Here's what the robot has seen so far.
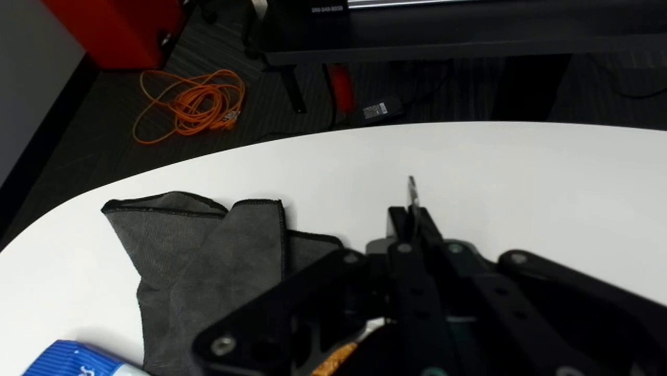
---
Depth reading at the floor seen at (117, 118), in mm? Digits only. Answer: 1594
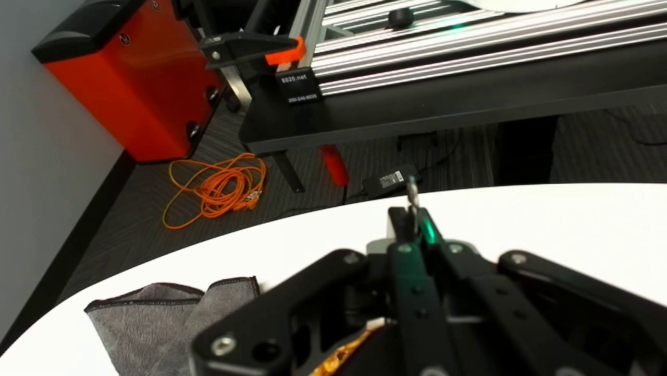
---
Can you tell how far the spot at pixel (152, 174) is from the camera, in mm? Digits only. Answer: 1834
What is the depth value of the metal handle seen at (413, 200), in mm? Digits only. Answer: 169
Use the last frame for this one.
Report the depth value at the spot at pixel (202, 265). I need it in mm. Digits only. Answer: 416
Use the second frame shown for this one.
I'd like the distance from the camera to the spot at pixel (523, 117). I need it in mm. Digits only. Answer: 317
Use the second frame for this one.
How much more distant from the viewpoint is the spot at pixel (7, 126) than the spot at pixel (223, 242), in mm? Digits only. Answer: 925
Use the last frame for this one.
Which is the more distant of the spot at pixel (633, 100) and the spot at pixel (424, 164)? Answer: spot at pixel (424, 164)
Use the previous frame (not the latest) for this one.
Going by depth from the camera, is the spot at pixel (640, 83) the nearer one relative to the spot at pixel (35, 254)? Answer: nope
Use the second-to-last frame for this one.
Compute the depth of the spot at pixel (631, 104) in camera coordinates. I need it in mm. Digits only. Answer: 1161
